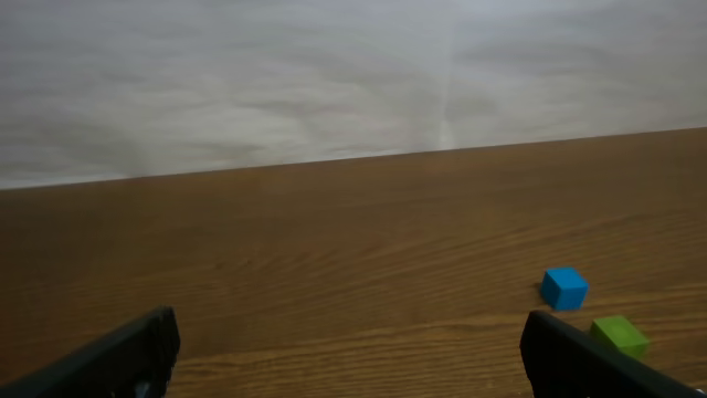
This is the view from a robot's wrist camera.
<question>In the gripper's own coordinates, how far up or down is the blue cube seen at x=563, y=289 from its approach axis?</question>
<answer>Go 13.7 cm down.</answer>
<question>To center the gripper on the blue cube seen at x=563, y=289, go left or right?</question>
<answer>I'd say right.</answer>
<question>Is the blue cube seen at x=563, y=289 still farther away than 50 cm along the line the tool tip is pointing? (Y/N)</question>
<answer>N</answer>
